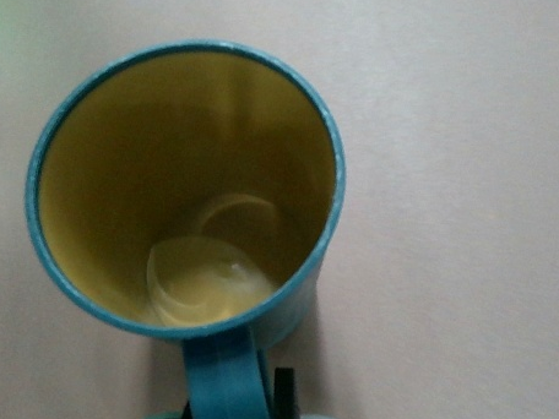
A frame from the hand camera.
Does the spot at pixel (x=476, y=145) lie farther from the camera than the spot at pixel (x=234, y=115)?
yes
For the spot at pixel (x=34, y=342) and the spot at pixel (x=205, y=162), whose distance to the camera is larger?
The spot at pixel (x=34, y=342) sits farther back.
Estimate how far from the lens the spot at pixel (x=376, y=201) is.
Approximately 0.225 m.
